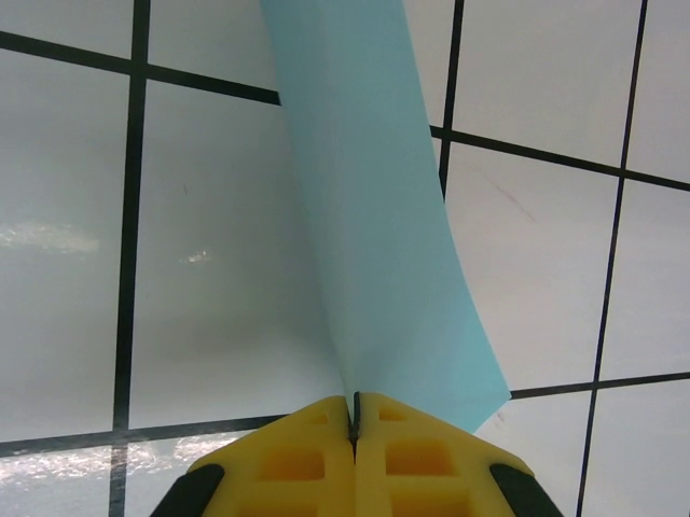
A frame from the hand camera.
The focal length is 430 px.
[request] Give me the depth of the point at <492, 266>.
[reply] About 16.7 cm from the camera.
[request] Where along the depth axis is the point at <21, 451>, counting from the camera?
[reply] It's roughly 10.9 cm from the lens.
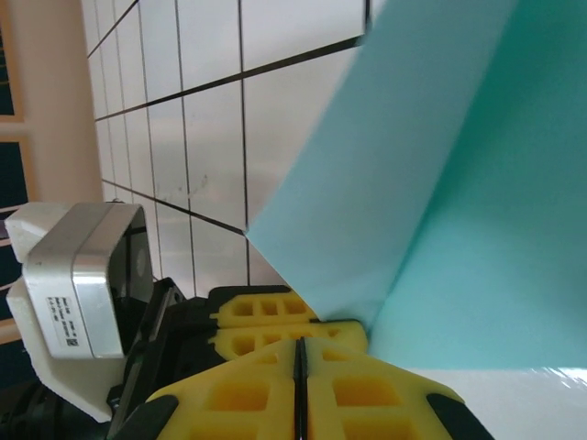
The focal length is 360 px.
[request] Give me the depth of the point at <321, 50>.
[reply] About 16.4 cm from the camera.
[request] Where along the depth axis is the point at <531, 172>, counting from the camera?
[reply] It's roughly 10.3 cm from the lens.
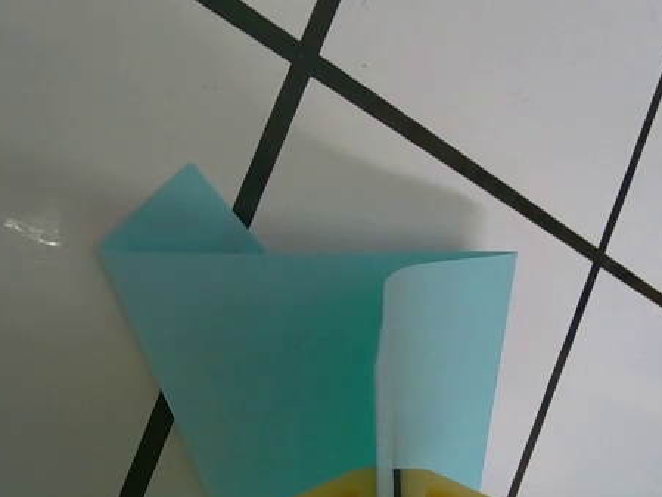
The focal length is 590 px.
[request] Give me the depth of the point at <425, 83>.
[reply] About 11.4 cm from the camera.
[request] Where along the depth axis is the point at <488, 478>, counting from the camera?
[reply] It's roughly 14.2 cm from the lens.
